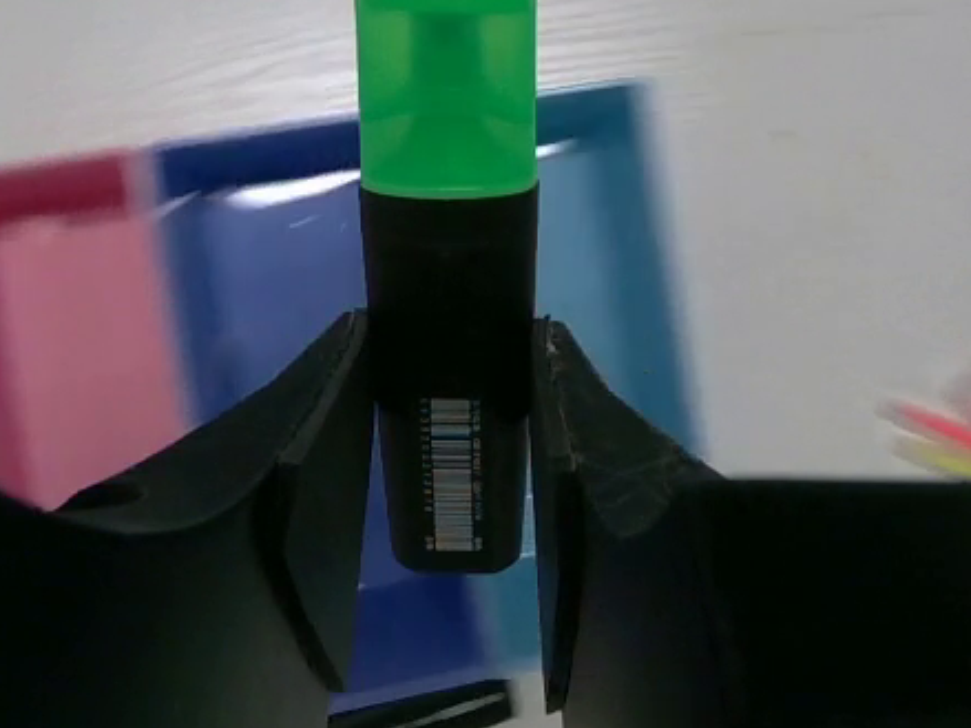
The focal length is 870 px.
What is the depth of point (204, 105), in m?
0.312
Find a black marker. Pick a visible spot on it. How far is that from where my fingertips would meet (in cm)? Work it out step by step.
Where the fingertips would meet: pixel (454, 338), depth ≈ 14.9 cm
Black marker: pixel (445, 32), depth ≈ 11.1 cm
Forward = object depth - fingertip depth = 11.1 - 14.9 = -3.8 cm
Right of the fingertips ≈ 0.0 cm
Down from the fingertips ≈ -4.3 cm
Straight-line distance = sqrt(forward^2 + right^2 + down^2) = sqrt((-3.8)^2 + 0.0^2 + (-4.3)^2) = 5.7 cm
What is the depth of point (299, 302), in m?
0.309
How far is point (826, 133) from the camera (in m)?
0.342
